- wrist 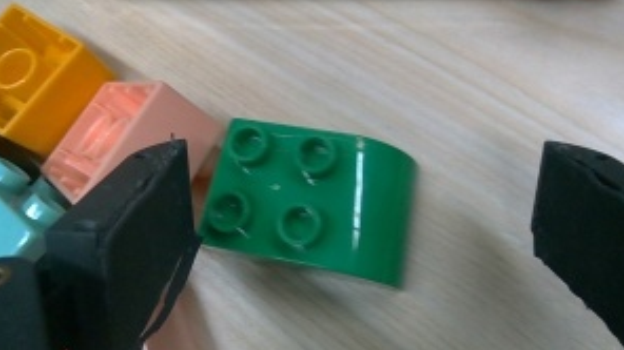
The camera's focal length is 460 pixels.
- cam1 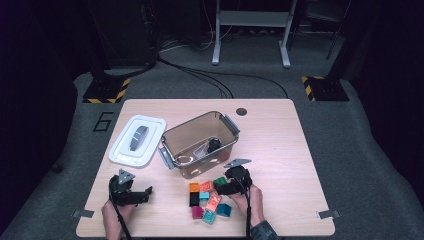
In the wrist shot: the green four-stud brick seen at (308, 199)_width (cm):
3.1
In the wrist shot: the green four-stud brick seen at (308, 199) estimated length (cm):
5.0
